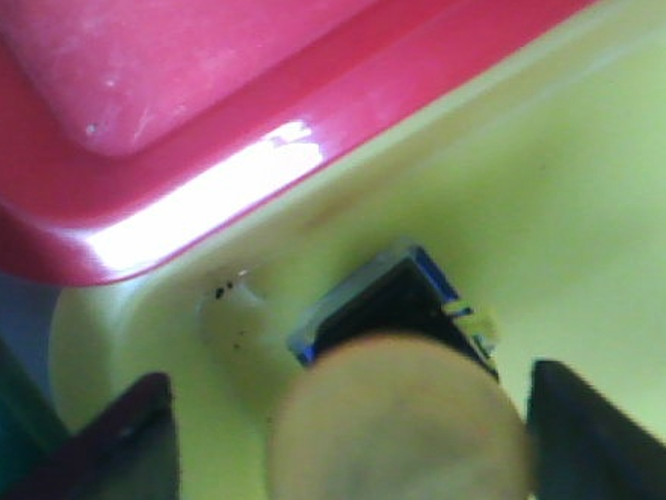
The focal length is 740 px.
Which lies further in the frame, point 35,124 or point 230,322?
point 230,322

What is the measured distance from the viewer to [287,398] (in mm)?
112

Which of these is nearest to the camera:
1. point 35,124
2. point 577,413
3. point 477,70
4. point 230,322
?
point 577,413

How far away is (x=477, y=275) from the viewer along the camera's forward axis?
181 mm

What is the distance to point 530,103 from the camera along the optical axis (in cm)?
17.2

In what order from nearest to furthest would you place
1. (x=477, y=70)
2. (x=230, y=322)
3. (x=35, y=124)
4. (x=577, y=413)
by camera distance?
(x=577, y=413) → (x=477, y=70) → (x=35, y=124) → (x=230, y=322)

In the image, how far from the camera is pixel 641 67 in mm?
170

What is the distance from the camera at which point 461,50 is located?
0.141 meters

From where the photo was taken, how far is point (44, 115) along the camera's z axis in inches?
6.59

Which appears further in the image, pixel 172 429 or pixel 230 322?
pixel 230 322

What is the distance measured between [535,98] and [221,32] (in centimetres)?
7.4

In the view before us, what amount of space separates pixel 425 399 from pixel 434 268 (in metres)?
0.056

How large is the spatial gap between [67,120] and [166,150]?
28 millimetres

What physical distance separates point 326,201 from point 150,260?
43 millimetres

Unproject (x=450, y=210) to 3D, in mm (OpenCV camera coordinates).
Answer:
(28, -9, 178)

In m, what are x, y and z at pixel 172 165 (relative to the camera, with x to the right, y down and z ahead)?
(-0.033, -0.017, 0.152)

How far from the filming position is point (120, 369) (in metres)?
0.157

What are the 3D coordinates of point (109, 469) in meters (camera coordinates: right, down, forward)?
(-0.026, 0.025, 0.088)

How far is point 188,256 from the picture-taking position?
15.1cm

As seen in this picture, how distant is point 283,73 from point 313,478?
90 mm

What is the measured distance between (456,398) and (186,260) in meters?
0.068

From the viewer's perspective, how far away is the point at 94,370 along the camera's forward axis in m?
0.154

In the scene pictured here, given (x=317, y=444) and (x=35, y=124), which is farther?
(x=35, y=124)
